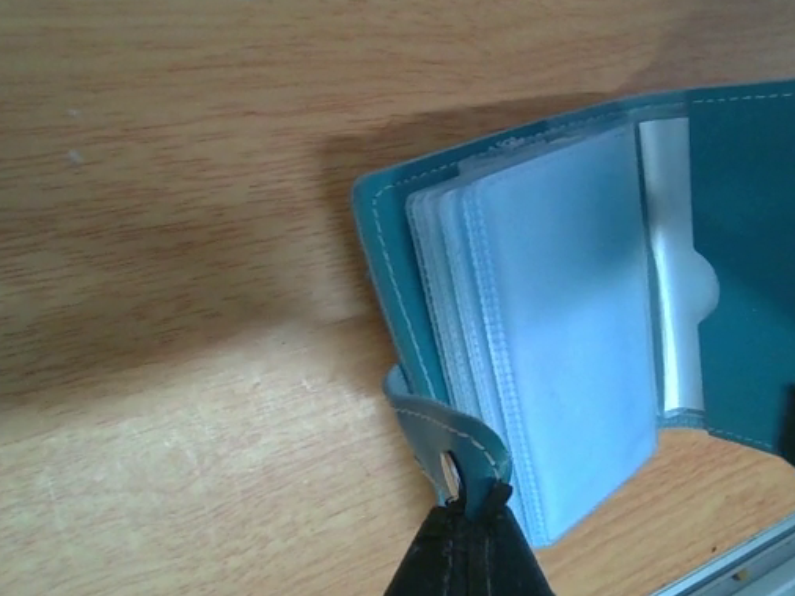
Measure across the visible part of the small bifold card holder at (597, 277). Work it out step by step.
Physical size ≈ 10.0 cm
Edge pixels: (639, 96), (743, 442)
Size in the image = √((743 - 639)² + (442 - 96)²) = 361 px
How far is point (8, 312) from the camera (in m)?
0.109
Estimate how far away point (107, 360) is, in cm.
11.9
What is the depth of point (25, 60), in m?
0.102
